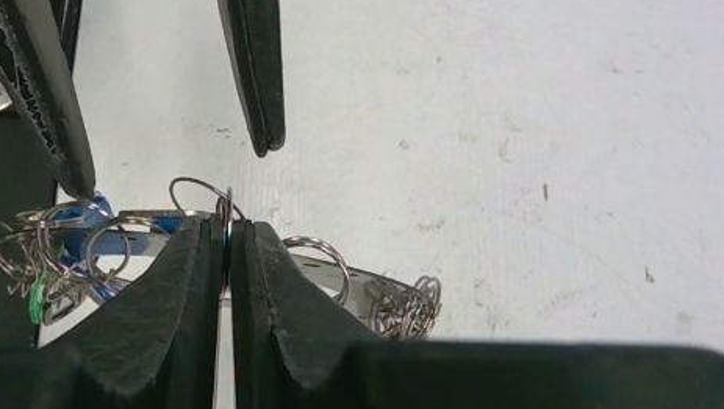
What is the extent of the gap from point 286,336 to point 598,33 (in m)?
0.552

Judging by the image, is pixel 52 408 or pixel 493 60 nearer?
pixel 52 408

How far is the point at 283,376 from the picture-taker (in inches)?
2.68

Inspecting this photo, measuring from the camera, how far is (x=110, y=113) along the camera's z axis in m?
0.443

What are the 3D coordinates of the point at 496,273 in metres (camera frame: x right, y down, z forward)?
(0.090, 0.047, 0.499)

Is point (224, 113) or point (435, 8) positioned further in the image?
point (435, 8)

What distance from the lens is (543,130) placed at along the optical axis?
1.767ft

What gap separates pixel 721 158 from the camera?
1.895 feet

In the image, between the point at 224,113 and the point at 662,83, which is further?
the point at 662,83

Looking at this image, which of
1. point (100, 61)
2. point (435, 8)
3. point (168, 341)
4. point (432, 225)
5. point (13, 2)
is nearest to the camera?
point (168, 341)

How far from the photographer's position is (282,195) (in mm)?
466

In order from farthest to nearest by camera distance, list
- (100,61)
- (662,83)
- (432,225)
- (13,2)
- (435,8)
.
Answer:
(662,83) → (435,8) → (432,225) → (100,61) → (13,2)

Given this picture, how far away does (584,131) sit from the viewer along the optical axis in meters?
0.548

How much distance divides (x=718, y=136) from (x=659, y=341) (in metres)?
0.175

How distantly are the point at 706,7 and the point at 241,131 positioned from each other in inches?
16.27

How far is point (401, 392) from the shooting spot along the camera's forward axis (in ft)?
0.120

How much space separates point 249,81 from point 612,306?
44.7 cm

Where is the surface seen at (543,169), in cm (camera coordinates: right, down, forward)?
(13.0, -2.7, 53.0)

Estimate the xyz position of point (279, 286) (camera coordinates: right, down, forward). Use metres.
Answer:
(-0.013, 0.012, 0.102)

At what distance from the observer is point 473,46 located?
1.771 ft

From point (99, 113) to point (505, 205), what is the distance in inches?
11.64

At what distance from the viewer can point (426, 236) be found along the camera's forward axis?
1.608 feet
